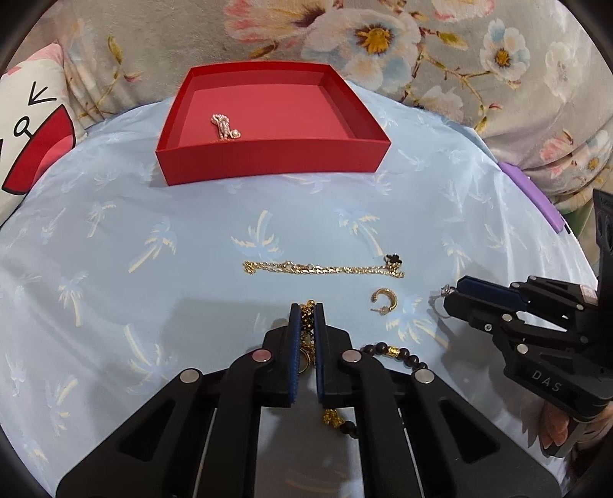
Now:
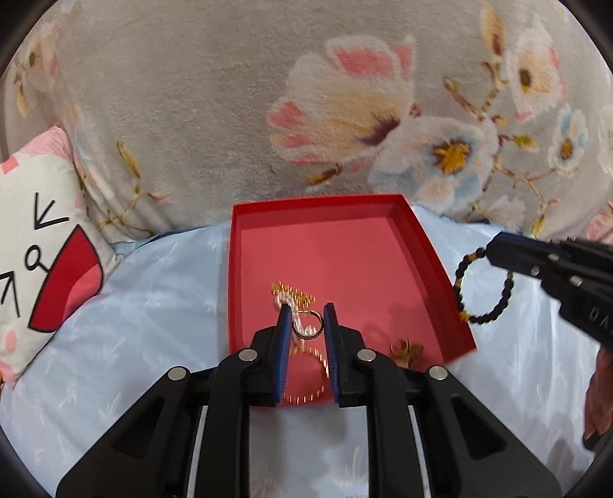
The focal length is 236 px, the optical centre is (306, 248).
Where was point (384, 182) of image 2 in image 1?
[316, 59]
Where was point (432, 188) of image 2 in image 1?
[359, 65]
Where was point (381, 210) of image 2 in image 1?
[314, 78]
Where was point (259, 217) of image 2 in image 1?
[209, 78]
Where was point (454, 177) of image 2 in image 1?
[379, 57]
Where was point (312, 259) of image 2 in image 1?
[247, 100]
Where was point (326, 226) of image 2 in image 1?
[263, 86]
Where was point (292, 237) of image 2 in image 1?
[234, 91]
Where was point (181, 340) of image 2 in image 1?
[130, 156]
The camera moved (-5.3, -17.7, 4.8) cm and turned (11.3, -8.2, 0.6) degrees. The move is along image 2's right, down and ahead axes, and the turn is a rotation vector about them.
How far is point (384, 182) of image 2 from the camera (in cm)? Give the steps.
Match in image 1: (316, 59)
Lens distortion: too large to triangulate
Estimated depth ≈ 33.4 cm
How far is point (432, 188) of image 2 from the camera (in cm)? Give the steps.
Match in image 1: (359, 65)
Lens distortion: too large to triangulate
Estimated depth ≈ 32.7 cm
